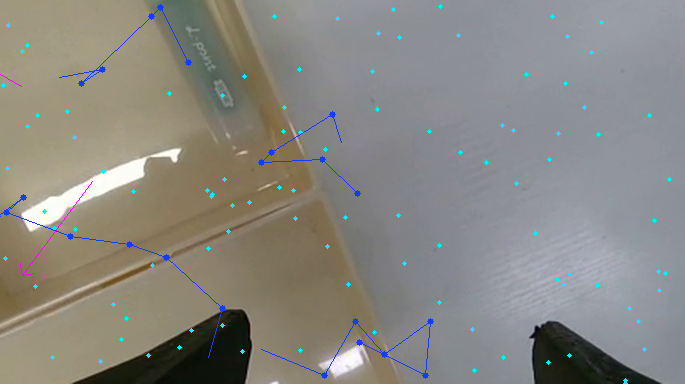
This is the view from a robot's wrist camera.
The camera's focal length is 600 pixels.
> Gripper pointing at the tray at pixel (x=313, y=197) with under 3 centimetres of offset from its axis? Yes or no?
No
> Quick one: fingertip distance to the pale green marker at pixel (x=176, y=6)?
19.9 centimetres
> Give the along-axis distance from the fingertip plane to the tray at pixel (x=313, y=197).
9.6 centimetres
